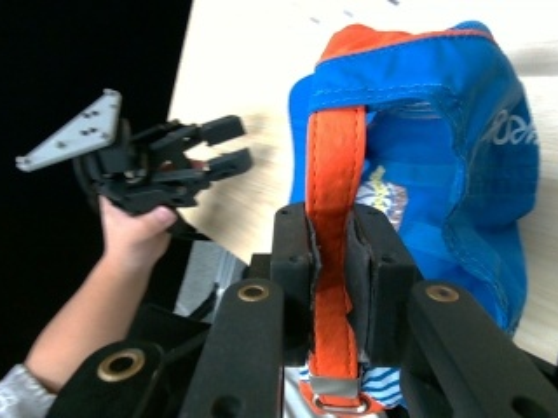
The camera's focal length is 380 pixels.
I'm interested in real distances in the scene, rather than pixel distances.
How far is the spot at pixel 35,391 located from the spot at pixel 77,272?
Roughly 844 millimeters
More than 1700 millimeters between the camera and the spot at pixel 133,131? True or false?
False
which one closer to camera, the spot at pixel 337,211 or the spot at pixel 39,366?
The spot at pixel 337,211
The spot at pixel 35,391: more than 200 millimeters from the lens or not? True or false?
True
